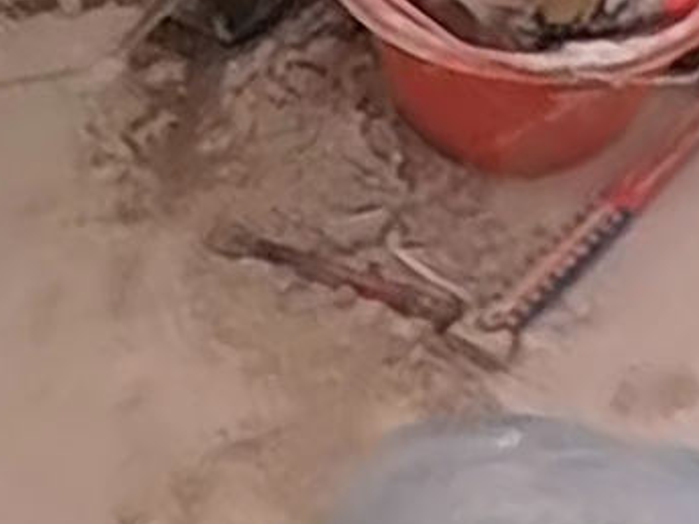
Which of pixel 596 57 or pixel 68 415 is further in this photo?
pixel 68 415

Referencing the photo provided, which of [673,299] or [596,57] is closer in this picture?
[596,57]

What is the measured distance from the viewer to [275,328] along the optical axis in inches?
36.81

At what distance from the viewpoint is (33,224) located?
0.98 m

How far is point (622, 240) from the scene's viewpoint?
3.160 ft

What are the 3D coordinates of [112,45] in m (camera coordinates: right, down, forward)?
(-0.160, -0.146, 1.065)

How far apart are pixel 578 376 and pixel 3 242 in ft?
1.16

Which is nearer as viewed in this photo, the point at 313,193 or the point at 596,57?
the point at 596,57

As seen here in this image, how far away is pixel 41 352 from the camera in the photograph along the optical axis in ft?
3.07

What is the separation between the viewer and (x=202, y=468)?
89.7 centimetres

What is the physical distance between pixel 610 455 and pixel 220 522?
1.294 ft

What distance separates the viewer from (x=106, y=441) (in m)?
0.91

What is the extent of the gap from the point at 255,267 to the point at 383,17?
0.18 m

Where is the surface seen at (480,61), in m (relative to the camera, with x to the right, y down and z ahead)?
(0.071, -0.108, 0.846)

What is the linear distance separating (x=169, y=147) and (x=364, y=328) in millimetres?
193

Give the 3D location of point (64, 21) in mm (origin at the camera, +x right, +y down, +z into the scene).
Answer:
(-197, -166, 1084)

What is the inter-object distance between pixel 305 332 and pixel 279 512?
110mm

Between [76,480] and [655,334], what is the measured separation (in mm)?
344

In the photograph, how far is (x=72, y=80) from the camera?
105.7 centimetres

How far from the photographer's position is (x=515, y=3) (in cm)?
100.9

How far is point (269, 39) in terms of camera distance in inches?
40.80
